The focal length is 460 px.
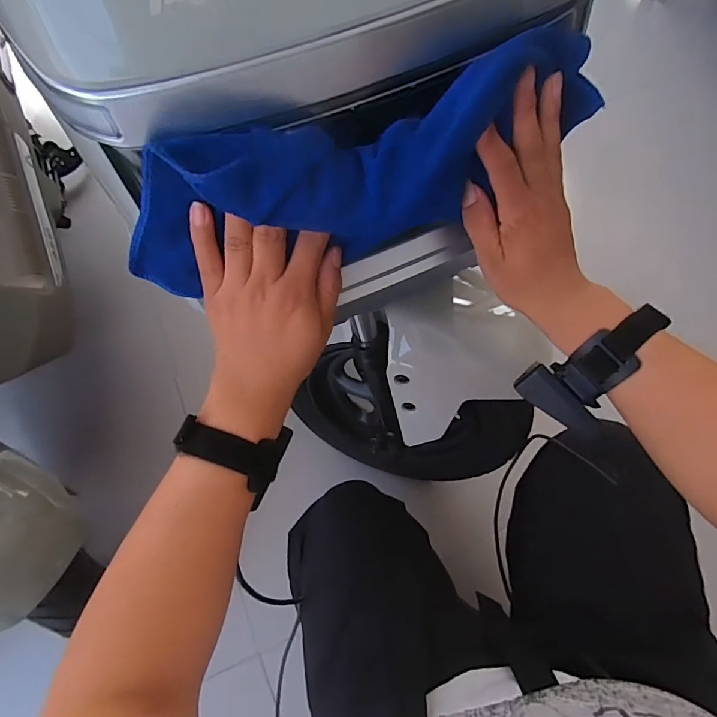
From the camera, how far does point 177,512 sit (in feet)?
0.930

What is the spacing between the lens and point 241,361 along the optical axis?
0.312 meters

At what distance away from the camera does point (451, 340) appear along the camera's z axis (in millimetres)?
557

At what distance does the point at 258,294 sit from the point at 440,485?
638mm

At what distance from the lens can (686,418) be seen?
0.287 metres

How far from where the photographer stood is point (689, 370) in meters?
0.296

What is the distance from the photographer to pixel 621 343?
0.312 m

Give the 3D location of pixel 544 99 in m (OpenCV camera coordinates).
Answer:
(0.124, -0.173, 0.308)

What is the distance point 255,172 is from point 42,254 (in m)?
0.668

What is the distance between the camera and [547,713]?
0.256 metres

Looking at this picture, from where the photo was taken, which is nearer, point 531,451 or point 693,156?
point 531,451

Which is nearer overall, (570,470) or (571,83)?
(571,83)

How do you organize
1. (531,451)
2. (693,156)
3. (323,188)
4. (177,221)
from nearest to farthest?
1. (323,188)
2. (177,221)
3. (531,451)
4. (693,156)

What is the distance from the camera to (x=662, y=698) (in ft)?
0.843

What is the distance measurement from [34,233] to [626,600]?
0.970 meters

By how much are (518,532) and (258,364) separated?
49.6 centimetres

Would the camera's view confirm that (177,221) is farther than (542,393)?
No

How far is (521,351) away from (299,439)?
54.9 centimetres

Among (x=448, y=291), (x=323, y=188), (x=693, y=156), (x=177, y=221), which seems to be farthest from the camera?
(x=693, y=156)

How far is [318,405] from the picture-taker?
2.546 feet

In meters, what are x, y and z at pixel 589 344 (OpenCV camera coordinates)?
(0.161, -0.010, 0.322)

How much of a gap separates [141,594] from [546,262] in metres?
0.336

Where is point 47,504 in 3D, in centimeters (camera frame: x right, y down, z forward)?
(-37.4, 17.6, 55.6)
